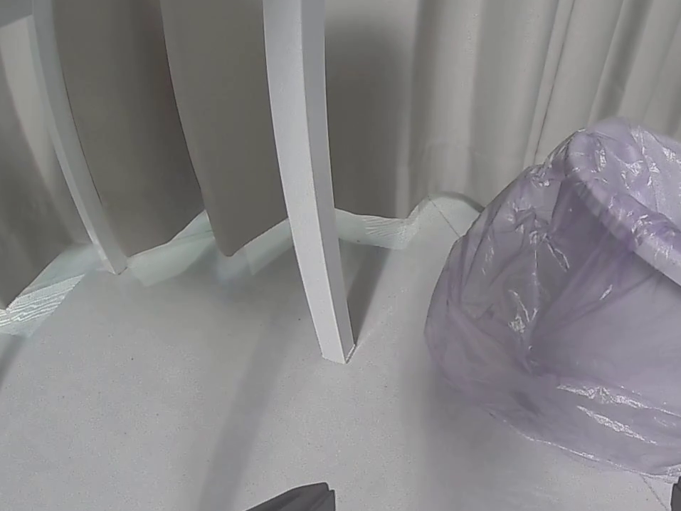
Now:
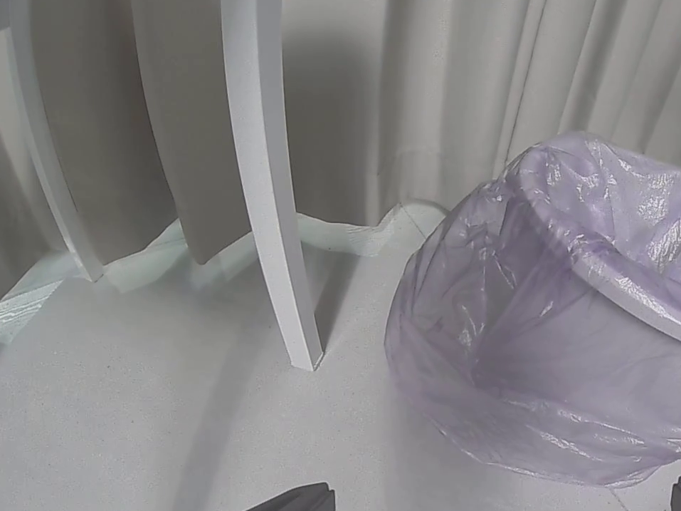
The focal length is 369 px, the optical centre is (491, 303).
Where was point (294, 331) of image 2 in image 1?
[327, 321]
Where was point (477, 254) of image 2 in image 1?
[528, 238]
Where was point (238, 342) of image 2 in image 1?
[266, 334]
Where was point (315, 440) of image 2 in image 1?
[348, 434]
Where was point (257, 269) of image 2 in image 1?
[289, 258]
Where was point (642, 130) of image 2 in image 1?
[667, 124]
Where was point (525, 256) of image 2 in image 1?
[583, 239]
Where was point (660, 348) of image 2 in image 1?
out of view
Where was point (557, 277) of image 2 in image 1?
[619, 260]
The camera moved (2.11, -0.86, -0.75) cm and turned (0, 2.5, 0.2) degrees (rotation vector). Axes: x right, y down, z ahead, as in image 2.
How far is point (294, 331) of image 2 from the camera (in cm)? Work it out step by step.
In image 1: (327, 321)
Lens distortion: too large to triangulate
Estimated depth ~ 31.8 cm
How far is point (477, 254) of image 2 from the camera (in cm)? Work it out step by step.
In image 1: (528, 238)
Lens distortion: small
With the camera's turn undone = (528, 238) rotated by (0, -2.5, -0.2) degrees = (512, 238)
Parallax in x = 512 - 477 = 35 px
Pixels from centre = 512 - 491 = 21 px
Depth = (focal length * move right - pixels from centre * move ahead) / parallax = (369 * 2.11 - 21 * (-0.75)) / 35 = (778.59 - (-15.75)) / 35 = 794.34 / 35 = 22.7 cm
